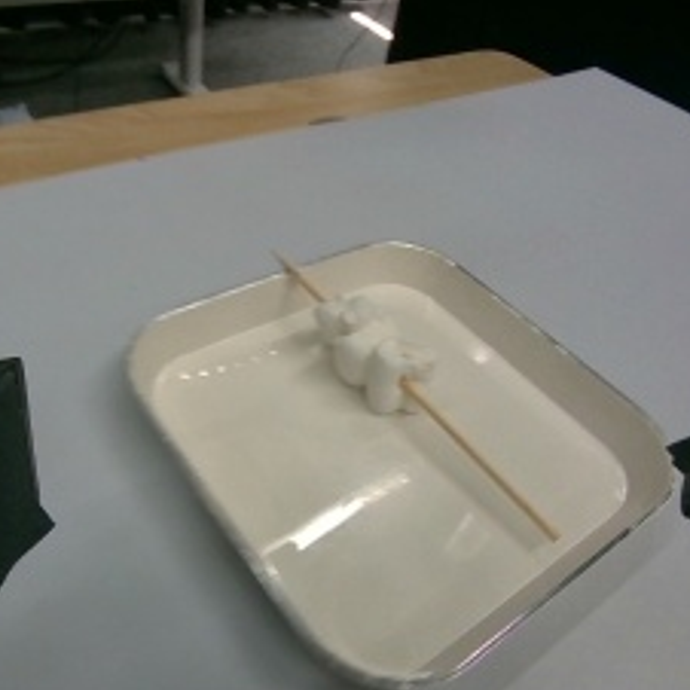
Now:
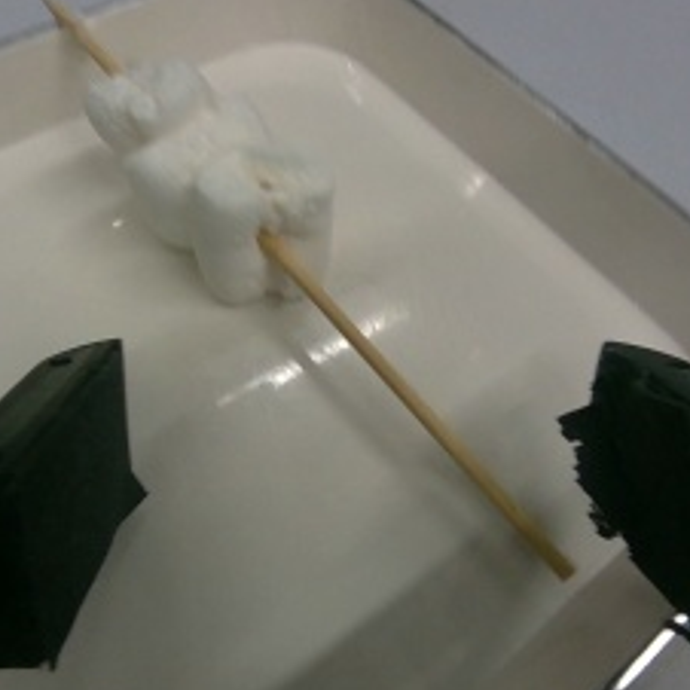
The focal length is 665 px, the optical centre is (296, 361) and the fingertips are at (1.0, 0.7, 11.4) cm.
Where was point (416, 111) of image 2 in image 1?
[464, 325]
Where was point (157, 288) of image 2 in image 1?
[341, 404]
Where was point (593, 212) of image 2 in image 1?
[560, 380]
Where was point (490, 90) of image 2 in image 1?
[504, 316]
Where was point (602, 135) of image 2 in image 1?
[564, 343]
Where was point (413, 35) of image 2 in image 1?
[462, 286]
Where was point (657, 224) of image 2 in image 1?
[592, 386]
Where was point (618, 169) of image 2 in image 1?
[572, 359]
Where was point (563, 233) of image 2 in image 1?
[545, 391]
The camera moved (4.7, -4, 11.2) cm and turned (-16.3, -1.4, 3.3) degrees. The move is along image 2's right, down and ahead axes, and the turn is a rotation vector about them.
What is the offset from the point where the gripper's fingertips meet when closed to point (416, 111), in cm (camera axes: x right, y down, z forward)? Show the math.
Same point in image 1: (464, 325)
Lens distortion: small
With the camera's turn undone = (464, 325) rotated by (16.3, 1.4, -3.3) degrees = (484, 115)
Parallax in x = 484 − 416 = 68 px
Pixels from centre = 484 − 296 = 188 px
Depth = (focal length × move right − pixels from centre × move ahead) / parallax = (665 × 4.7 − 188 × 11.2) / 68 = (3125.5 − 2105.6) / 68 = 1019.9 / 68 = 15.0 cm
Right of the camera = (x − centre x) × depth / focal length = (416 − 296) × 15.0 / 665 = 2.7 cm
Down from the camera = (y − centre y) × depth / focal length = (111 − 361) × 15.0 / 665 = -5.6 cm
Offset = (right, down, depth) − fingertips = (2.7, -5.6, 15.0) − (1.0, 0.7, 11.4) = (1.7, -6.3, 3.6) cm
Is that point where the fingertips would close? no
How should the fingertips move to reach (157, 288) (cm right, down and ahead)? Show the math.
Same point in image 1: (341, 404)
Lens distortion: small
With the camera's turn undone = (341, 404) rotated by (16.3, 1.4, -3.3) degrees = (356, 209)
Parallax in x = 356 − 157 = 199 px
Pixels from centre = 356 − 296 = 60 px
Depth = (focal length × move right − pixels from centre × move ahead) / parallax = (665 × 4.7 − 60 × 11.2) / 199 = (3125.5 − 672) / 199 = 2453.5 / 199 = 12.3 cm
Right of the camera = (x − centre x) × depth / focal length = (157 − 296) × 12.3 / 665 = -2.6 cm
Down from the camera = (y − centre y) × depth / focal length = (288 − 361) × 12.3 / 665 = -1.4 cm
Offset = (right, down, depth) − fingertips = (-2.6, -1.4, 12.3) − (1.0, 0.7, 11.4) = (-3.6, -2.1, 0.9) cm
Is that point where the fingertips would close? no
